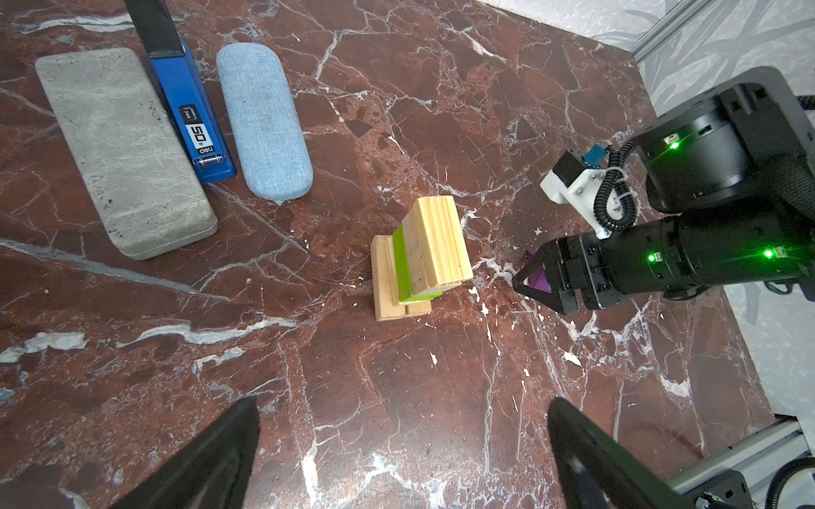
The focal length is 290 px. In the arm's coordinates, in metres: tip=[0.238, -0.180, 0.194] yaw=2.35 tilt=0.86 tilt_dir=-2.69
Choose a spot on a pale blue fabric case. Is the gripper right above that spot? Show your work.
Pale blue fabric case: at (264, 119)
Spot straight below the gripper: (330, 381)
Gap right in the image ~ -0.083 m
Gap up in the image ~ 0.214 m
Image right, in the arm's axes = (cos(yaw), sin(yaw)) = (cos(2.35), sin(2.35)) = (-0.703, 0.711)
Image up, in the arm's axes = (-sin(yaw), cos(yaw)) = (-0.711, -0.703)
Move = gap right * image right + gap up * image up = -0.083 * (-0.703, 0.711) + 0.214 * (-0.711, -0.703) = (-0.094, -0.209) m
Target = tip + move = (0.238, -0.180) + (-0.094, -0.209) = (0.144, -0.389) m
Distance to move = sqrt((-0.094)**2 + (-0.209)**2) = 0.229 m
Lined up (within 0.02 m)? 0.229 >= 0.02, so no
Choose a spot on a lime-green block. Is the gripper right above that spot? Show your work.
Lime-green block: at (401, 268)
Spot straight below the gripper: (330, 381)
Gap right in the image ~ 0.045 m
Gap up in the image ~ 0.087 m
Image right, in the arm's axes = (cos(yaw), sin(yaw)) = (cos(2.35), sin(2.35)) = (-0.703, 0.711)
Image up, in the arm's axes = (-sin(yaw), cos(yaw)) = (-0.711, -0.703)
Move = gap right * image right + gap up * image up = 0.045 * (-0.703, 0.711) + 0.087 * (-0.711, -0.703) = (-0.093, -0.029) m
Target = tip + move = (0.238, -0.180) + (-0.093, -0.029) = (0.145, -0.209) m
Distance to move = sqrt((-0.093)**2 + (-0.029)**2) = 0.097 m
Lined up (within 0.02 m)? 0.097 >= 0.02, so no
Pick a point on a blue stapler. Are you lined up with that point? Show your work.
Blue stapler: at (194, 119)
Spot straight below the gripper: (330, 381)
Gap right in the image ~ -0.133 m
Gap up in the image ~ 0.198 m
Image right, in the arm's axes = (cos(yaw), sin(yaw)) = (cos(2.35), sin(2.35)) = (-0.703, 0.711)
Image up, in the arm's axes = (-sin(yaw), cos(yaw)) = (-0.711, -0.703)
Move = gap right * image right + gap up * image up = -0.133 * (-0.703, 0.711) + 0.198 * (-0.711, -0.703) = (-0.047, -0.234) m
Target = tip + move = (0.238, -0.180) + (-0.047, -0.234) = (0.191, -0.414) m
Distance to move = sqrt((-0.047)**2 + (-0.234)**2) = 0.239 m
Lined up (within 0.02 m)? 0.239 >= 0.02, so no
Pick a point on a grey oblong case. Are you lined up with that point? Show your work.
Grey oblong case: at (119, 149)
Spot straight below the gripper: (330, 381)
Gap right in the image ~ -0.178 m
Gap up in the image ~ 0.162 m
Image right, in the arm's axes = (cos(yaw), sin(yaw)) = (cos(2.35), sin(2.35)) = (-0.703, 0.711)
Image up, in the arm's axes = (-sin(yaw), cos(yaw)) = (-0.711, -0.703)
Move = gap right * image right + gap up * image up = -0.178 * (-0.703, 0.711) + 0.162 * (-0.711, -0.703) = (0.010, -0.240) m
Target = tip + move = (0.238, -0.180) + (0.010, -0.240) = (0.248, -0.420) m
Distance to move = sqrt(0.010**2 + (-0.240)**2) = 0.240 m
Lined up (within 0.02 m)? 0.240 >= 0.02, so no
